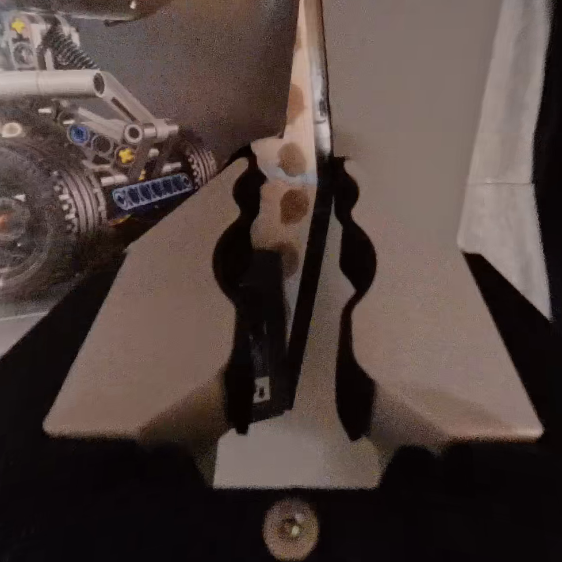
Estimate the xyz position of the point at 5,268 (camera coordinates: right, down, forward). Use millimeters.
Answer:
(-63, -4, 109)

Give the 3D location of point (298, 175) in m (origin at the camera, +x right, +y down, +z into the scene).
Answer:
(0.005, -0.032, 0.132)

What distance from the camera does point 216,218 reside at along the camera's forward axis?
0.105m

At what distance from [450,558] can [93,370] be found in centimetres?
5.4

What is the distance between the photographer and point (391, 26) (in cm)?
19.9

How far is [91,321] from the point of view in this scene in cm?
8.3

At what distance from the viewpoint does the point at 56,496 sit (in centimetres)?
6.2

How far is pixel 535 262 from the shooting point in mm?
357

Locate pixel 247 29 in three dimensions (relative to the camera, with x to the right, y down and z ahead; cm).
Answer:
(-0.9, -6.6, 11.1)

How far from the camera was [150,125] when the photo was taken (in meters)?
0.111

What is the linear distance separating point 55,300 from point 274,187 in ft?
0.208

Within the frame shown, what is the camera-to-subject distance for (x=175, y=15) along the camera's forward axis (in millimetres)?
103

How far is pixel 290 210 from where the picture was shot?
0.135 metres

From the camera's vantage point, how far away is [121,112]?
10.8 centimetres

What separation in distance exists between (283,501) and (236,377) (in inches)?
0.90
